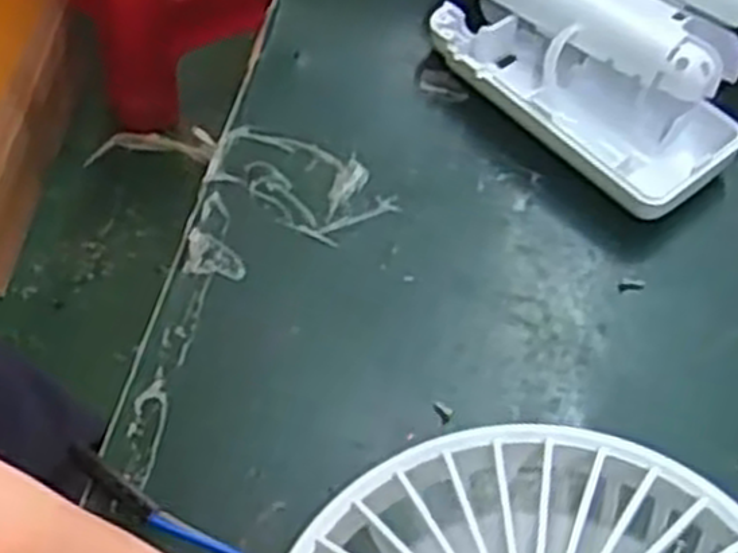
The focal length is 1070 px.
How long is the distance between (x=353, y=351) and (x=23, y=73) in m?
0.89

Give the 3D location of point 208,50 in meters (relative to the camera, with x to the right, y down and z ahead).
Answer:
(-0.181, -0.253, 1.199)

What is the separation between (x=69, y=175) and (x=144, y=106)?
0.13 m

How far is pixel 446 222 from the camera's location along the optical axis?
0.31m

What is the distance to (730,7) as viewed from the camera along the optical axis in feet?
1.07

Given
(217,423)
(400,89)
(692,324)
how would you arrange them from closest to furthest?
(217,423)
(692,324)
(400,89)

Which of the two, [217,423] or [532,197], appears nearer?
[217,423]

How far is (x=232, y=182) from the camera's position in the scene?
31.3cm

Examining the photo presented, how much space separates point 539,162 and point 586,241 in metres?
0.03

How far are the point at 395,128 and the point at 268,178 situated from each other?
0.144 ft

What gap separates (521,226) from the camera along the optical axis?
1.022ft

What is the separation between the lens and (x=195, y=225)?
0.30 m

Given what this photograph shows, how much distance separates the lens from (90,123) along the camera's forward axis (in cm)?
123.8

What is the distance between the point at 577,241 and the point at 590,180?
0.02 meters

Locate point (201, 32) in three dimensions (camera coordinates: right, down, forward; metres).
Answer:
(-0.187, -0.271, 1.193)

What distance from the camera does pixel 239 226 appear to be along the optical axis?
0.30 metres

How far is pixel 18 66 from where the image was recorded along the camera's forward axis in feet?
3.49

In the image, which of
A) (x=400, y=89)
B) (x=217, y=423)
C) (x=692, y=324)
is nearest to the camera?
(x=217, y=423)

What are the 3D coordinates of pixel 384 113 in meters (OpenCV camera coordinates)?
(0.005, -0.050, 0.332)

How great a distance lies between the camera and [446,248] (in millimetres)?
304

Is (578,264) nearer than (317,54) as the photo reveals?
Yes

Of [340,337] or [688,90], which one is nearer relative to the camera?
[340,337]

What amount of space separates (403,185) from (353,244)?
0.086 ft
